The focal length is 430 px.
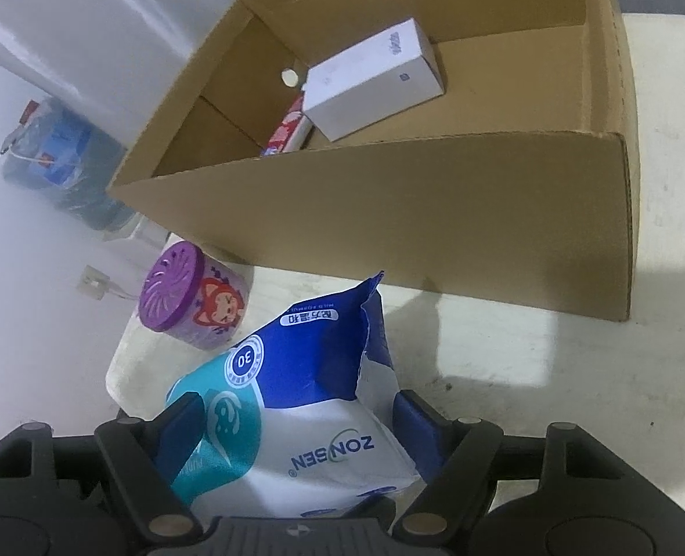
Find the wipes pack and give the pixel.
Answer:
[302, 422]

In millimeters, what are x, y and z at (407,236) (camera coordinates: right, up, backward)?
(26, 17, -171)

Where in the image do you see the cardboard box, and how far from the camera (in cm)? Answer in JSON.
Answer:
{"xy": [417, 214], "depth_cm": 15.1}

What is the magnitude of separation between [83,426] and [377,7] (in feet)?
4.602

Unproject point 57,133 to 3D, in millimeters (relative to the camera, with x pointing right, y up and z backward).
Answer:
(-669, 358, -832)

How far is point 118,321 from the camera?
123.3 cm

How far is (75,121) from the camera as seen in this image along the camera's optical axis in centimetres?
85.7

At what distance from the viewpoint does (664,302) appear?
0.472 feet

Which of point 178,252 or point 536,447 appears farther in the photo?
point 178,252

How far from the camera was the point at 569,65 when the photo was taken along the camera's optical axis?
222 mm

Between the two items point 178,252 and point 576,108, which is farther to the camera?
point 178,252

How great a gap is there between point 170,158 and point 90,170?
2.652 ft

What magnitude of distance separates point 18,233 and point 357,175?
46.72 inches

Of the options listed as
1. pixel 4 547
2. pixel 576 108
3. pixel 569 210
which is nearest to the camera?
pixel 4 547

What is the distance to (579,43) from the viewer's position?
22.5 cm

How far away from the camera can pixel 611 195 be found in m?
0.095

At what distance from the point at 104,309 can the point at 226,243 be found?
112.3cm

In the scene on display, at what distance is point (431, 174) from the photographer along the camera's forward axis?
0.414 ft

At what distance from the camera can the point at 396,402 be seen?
127 mm
